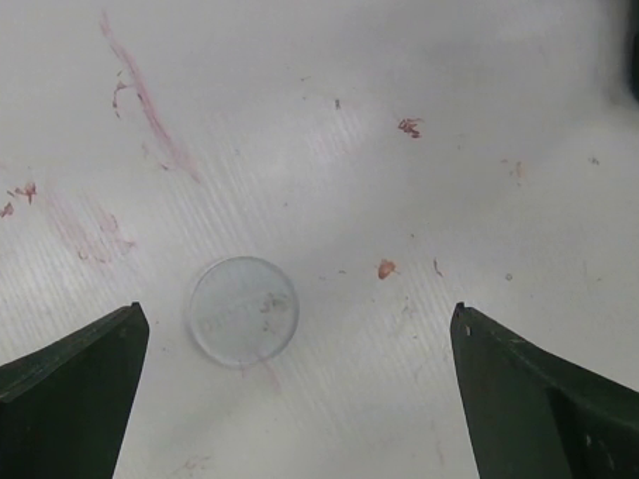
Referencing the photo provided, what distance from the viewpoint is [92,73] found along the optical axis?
0.312 metres

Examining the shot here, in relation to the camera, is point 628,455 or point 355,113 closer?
point 628,455

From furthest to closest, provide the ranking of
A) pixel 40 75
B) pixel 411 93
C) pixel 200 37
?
pixel 411 93 → pixel 200 37 → pixel 40 75

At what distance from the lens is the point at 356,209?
341 mm

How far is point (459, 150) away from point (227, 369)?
0.660 feet

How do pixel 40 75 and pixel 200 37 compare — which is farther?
pixel 200 37

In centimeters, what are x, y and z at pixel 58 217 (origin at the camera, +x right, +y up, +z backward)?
(-14.4, 1.2, -30.3)

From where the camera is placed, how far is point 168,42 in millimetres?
323

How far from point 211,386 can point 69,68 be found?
197mm

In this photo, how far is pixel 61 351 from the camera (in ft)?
0.355

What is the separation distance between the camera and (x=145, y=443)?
11.92 inches

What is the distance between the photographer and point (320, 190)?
0.337m

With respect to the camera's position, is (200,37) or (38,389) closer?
(38,389)

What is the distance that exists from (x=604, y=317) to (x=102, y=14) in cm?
37.4

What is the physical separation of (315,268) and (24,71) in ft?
0.647

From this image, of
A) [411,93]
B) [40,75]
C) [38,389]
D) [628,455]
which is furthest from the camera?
[411,93]

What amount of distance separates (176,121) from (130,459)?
192 mm

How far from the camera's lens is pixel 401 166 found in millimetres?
350

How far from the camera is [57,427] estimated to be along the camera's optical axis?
3.92 inches

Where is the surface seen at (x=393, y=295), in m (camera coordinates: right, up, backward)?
(0.046, -0.035, -0.342)

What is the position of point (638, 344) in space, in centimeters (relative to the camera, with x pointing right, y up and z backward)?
(22.3, -7.3, -38.1)

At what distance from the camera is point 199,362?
31.3 centimetres

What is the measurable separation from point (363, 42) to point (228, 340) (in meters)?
0.202
